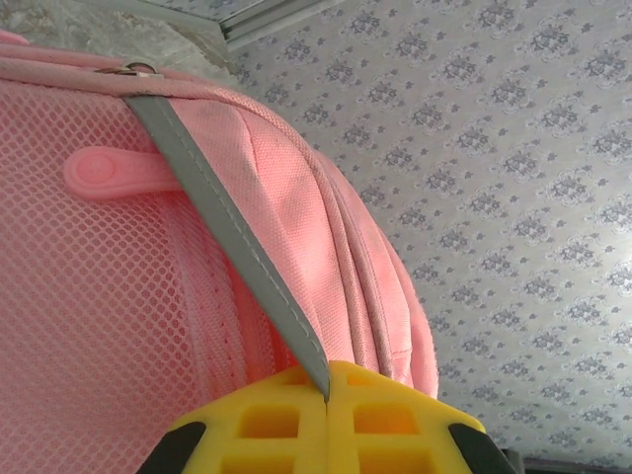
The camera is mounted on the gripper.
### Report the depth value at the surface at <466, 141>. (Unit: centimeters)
Maybe 66.0 cm.

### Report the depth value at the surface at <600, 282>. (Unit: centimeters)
Maybe 66.8 cm.

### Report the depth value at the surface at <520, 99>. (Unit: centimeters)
Maybe 61.2 cm.

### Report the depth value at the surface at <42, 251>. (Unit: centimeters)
Maybe 9.7 cm.

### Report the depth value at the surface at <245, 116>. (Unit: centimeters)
Maybe 11.7 cm.

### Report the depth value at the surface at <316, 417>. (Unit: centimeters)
Maybe 6.6 cm.

